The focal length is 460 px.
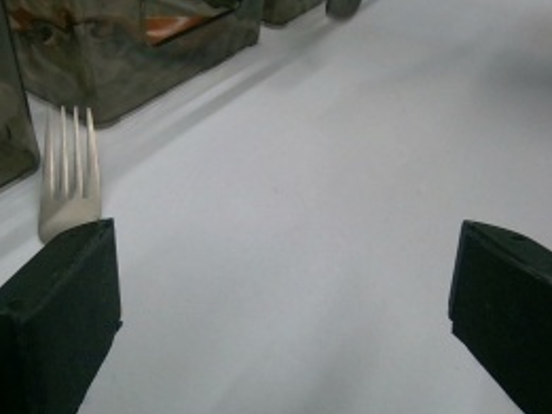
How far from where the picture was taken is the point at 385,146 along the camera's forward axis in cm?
25.3

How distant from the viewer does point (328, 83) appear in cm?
29.6

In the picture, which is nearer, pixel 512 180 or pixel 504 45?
pixel 512 180

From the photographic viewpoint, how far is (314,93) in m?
0.285

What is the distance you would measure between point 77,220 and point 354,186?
0.415ft

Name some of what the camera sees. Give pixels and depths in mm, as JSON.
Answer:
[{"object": "fork", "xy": [70, 176], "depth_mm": 200}]

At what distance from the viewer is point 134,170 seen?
211 mm

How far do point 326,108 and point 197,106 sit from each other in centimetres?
7.6

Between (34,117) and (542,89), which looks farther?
(542,89)

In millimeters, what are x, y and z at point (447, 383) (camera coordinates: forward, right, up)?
(155, 57, -59)

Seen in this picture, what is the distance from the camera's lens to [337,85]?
29.6cm

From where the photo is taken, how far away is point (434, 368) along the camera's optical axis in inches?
6.24

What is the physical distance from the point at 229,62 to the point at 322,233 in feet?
0.504

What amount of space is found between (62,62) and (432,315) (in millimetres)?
195

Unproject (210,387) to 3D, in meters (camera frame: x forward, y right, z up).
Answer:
(0.142, -0.021, -0.057)

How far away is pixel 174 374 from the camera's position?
14.3 cm

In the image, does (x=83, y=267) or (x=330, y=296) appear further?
(x=330, y=296)

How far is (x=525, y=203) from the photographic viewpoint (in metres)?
0.233
